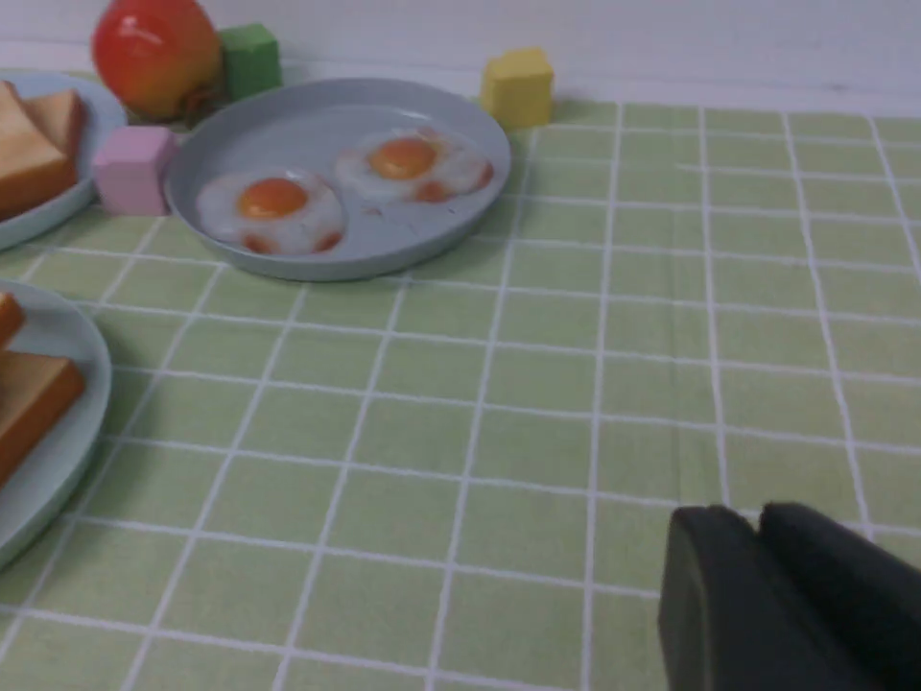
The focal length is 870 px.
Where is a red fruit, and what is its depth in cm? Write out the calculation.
Pixel: (156, 49)
Endpoints: (93, 60), (221, 60)
Size in the image = 221 - 93 = 128 px
Actual size ≈ 7.3 cm
Depth = focal length * actual size / size in the image = 870 * 7.3 / 128 = 49.6 cm
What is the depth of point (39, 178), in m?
0.456
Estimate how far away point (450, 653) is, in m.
0.284
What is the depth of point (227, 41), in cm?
55.1
